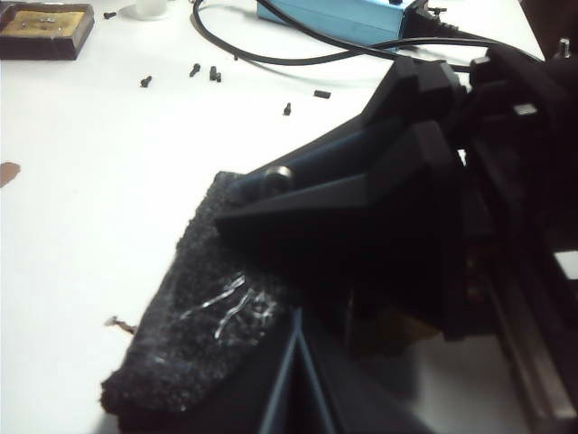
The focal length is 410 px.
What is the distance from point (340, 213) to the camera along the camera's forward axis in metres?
0.11

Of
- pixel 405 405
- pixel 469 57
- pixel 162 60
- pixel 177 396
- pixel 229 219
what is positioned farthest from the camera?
pixel 469 57

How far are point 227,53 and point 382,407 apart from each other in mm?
323

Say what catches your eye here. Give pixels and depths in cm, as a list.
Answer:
- sponge (209, 317): 11.8 cm

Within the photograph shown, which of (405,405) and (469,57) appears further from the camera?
(469,57)

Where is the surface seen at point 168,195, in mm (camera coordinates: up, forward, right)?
(12, 215, -67)

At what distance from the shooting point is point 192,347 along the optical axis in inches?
4.46

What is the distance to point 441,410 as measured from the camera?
15.3 cm

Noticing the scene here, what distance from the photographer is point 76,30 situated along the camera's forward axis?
31.0 centimetres

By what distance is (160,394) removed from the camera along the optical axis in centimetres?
10.4

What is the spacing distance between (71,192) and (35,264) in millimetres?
46

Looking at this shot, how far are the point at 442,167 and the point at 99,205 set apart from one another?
179mm

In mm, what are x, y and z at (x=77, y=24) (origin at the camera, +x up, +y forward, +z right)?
(149, 317, -169)

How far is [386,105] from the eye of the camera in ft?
0.44

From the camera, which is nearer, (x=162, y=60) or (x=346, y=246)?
(x=346, y=246)

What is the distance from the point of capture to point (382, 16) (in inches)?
13.69

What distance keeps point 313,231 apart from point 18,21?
34.0 centimetres

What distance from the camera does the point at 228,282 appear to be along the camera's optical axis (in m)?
0.13
